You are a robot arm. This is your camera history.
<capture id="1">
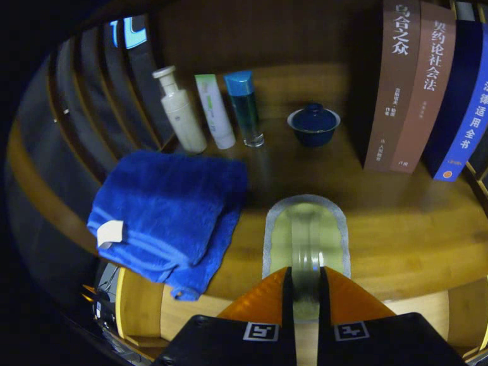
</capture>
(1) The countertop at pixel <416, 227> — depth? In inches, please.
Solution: 6.5
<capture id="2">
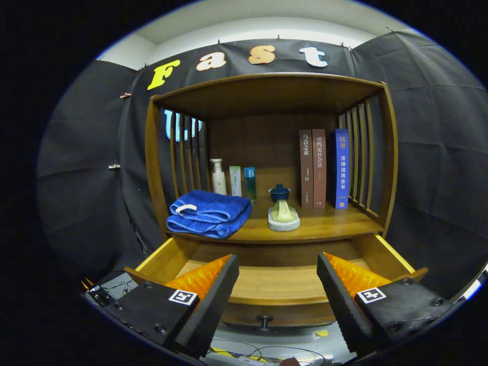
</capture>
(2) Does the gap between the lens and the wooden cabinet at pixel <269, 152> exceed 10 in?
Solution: yes
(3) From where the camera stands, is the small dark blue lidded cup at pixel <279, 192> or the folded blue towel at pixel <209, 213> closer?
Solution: folded blue towel
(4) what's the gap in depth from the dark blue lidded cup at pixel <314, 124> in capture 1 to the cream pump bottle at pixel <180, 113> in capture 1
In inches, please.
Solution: 1.6
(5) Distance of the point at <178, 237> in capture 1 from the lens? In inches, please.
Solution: 7.0
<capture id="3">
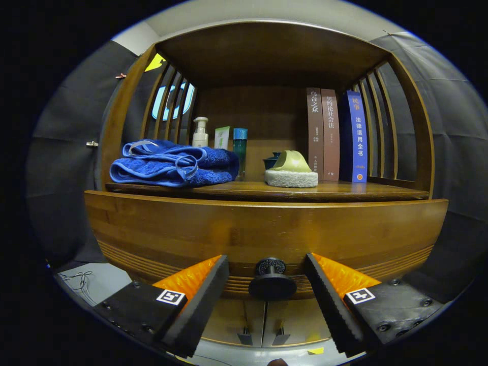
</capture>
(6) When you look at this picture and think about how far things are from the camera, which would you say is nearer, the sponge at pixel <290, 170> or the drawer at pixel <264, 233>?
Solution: drawer
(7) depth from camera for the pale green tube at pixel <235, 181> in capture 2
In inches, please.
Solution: 22.9
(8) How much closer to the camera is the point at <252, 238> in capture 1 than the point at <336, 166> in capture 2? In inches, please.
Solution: 8.0
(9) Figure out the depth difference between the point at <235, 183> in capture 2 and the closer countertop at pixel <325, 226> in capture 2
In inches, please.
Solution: 9.6
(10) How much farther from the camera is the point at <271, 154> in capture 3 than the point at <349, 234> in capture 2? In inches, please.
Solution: 9.2
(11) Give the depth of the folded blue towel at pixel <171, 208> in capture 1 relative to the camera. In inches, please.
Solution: 8.1
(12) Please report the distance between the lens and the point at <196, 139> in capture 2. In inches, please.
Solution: 22.8
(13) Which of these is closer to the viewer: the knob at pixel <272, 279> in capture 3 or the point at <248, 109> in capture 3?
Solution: knob at pixel <272, 279> in capture 3
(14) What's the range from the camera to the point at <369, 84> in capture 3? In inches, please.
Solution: 11.0
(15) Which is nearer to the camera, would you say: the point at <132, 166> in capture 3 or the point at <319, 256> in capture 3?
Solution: point at <319, 256> in capture 3
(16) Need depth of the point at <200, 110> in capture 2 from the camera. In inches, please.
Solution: 19.4
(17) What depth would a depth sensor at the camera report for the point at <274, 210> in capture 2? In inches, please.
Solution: 15.9
